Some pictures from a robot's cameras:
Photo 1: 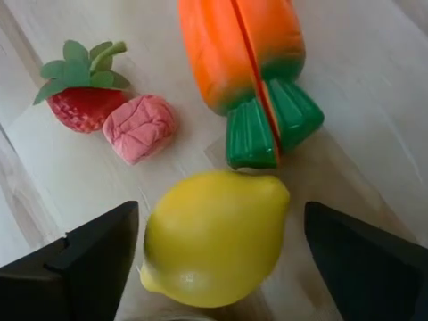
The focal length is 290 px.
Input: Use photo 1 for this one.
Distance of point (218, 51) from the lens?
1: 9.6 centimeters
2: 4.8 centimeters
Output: 1
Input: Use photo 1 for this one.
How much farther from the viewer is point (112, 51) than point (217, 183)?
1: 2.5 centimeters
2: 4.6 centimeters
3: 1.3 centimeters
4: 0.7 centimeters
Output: 1
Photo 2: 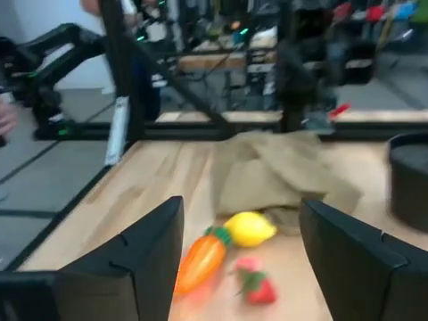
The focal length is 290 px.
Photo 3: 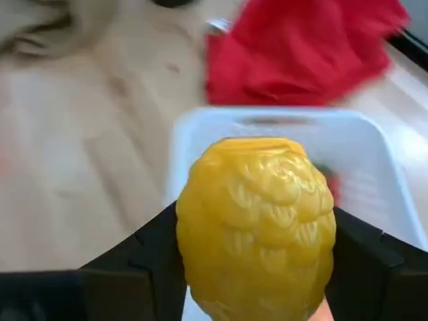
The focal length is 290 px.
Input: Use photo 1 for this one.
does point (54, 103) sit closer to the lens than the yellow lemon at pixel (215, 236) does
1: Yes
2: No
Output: 2
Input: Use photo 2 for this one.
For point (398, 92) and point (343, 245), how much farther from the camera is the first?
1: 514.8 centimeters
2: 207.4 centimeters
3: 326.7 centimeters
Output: 3
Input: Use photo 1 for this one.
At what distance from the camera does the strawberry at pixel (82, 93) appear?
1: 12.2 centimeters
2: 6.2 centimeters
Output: 1
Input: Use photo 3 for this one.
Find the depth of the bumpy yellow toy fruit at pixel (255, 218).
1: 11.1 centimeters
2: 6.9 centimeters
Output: 2
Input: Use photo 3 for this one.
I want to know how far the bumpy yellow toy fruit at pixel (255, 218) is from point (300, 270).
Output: 1.7 centimeters.
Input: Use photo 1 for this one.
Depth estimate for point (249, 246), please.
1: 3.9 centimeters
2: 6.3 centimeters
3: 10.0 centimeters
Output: 3
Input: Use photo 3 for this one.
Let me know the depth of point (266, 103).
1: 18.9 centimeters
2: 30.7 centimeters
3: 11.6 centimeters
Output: 2
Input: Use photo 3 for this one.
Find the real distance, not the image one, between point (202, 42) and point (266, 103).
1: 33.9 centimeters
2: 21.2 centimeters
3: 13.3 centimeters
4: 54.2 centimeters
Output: 3
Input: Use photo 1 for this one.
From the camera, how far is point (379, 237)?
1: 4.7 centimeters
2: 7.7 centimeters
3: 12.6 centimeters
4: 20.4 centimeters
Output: 2
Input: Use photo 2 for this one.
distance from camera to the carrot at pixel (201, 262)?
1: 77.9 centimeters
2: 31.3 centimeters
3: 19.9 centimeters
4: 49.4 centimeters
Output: 2
